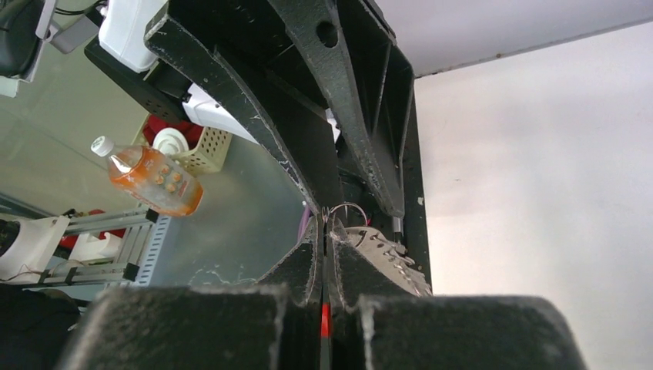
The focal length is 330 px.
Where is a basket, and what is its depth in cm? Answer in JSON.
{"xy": [202, 159], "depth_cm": 64.7}
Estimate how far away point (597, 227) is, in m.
0.388
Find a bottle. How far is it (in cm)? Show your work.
Position in the image: (145, 173)
Edges: (132, 195), (159, 151)
Size in pixels = sqrt((159 - 132)^2 + (195 - 151)^2) = 52 px
True size ≈ 8.8 cm
Depth = focal length * true size / size in pixels = 330 * 8.8 / 52 = 55.8 cm
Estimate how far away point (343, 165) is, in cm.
39.9
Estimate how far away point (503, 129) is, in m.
0.498
